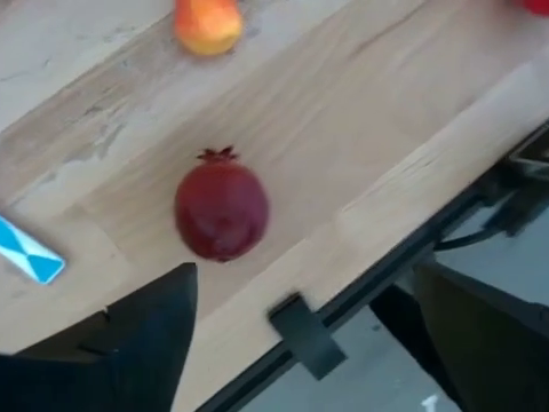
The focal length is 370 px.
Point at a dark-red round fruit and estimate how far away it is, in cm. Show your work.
Location: (221, 200)
Endpoints: (189, 173), (252, 247)
Span in the image = √((252 − 189)² + (247 − 173)²) = 97 px
Real span ≈ 4.6 cm
Depth = focal length × real span ÷ span in the image = 370 × 4.6 ÷ 97 = 17.5 cm
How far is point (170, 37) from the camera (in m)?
0.18
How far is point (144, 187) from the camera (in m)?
0.20
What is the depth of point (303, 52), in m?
0.20
